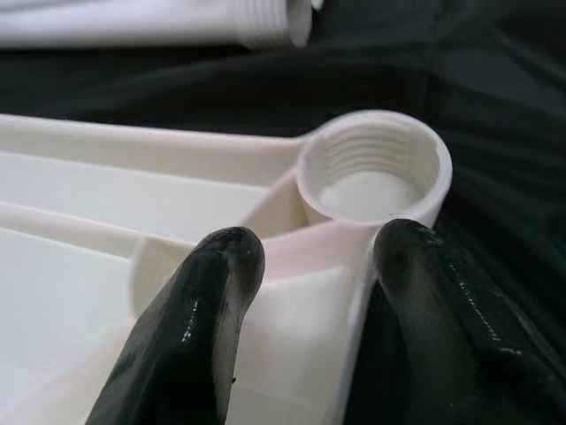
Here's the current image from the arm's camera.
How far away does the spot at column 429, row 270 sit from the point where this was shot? 7.2 centimetres
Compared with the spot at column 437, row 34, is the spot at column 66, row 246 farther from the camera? no
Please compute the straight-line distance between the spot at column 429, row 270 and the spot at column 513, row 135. 12.7 centimetres
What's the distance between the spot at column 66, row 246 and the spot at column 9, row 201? 6.1 centimetres
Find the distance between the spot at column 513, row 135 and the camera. 16.3 centimetres
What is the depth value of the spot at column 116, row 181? 20.0 centimetres
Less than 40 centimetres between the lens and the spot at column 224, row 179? yes
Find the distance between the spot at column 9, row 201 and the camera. 20.4 centimetres
